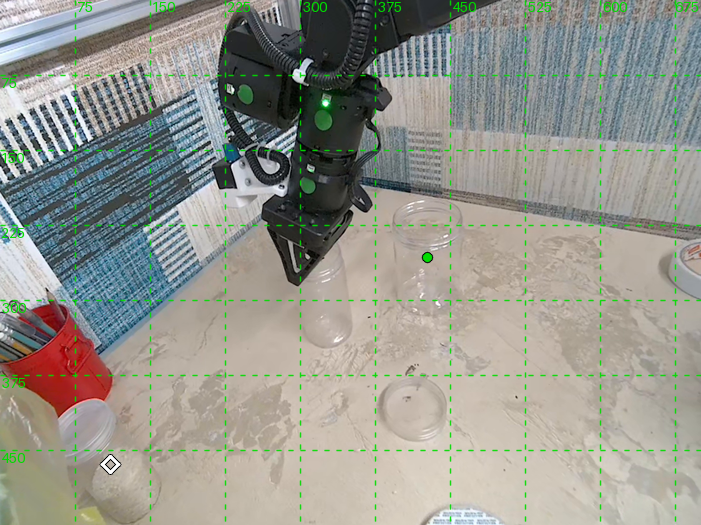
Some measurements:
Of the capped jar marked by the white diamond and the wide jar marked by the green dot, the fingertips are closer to the capped jar.
